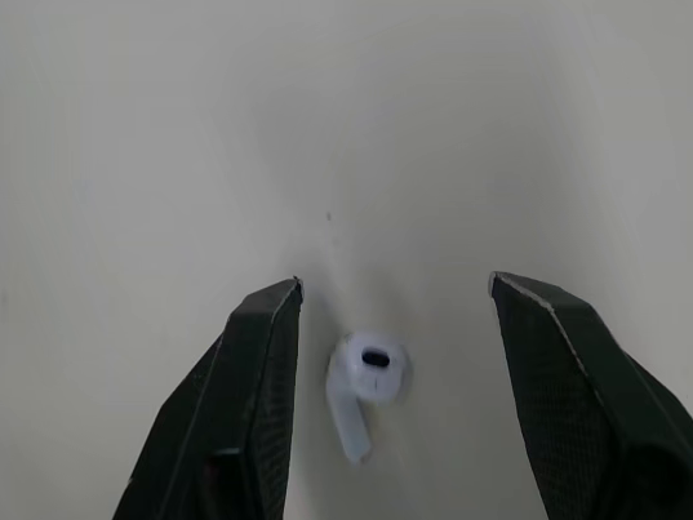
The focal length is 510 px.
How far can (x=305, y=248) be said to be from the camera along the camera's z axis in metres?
0.113

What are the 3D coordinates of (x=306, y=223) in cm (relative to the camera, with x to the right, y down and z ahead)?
(-0.9, -0.8, 11.3)

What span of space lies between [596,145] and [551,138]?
0.036 feet

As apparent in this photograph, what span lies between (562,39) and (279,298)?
3.36 inches

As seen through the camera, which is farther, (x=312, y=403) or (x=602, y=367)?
(x=312, y=403)

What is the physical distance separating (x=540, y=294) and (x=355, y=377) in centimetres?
4.4

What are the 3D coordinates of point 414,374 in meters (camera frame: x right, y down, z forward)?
(0.015, 0.025, 0.112)

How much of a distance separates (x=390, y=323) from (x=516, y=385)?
0.100 feet

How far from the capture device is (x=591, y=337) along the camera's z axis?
6.9 cm

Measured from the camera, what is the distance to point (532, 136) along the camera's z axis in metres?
0.113

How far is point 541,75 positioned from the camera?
112 mm

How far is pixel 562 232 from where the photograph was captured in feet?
0.370

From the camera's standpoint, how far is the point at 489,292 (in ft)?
0.354

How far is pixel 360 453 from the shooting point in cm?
11.2

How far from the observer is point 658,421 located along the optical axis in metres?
0.061

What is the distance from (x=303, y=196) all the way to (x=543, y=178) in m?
0.054

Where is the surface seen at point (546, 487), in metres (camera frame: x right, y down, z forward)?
(0.031, 0.035, 0.078)

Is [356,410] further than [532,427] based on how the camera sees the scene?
Yes

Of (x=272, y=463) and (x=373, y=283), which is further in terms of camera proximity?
(x=373, y=283)

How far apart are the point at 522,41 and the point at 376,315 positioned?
2.74 inches

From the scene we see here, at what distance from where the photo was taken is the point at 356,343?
0.111 m
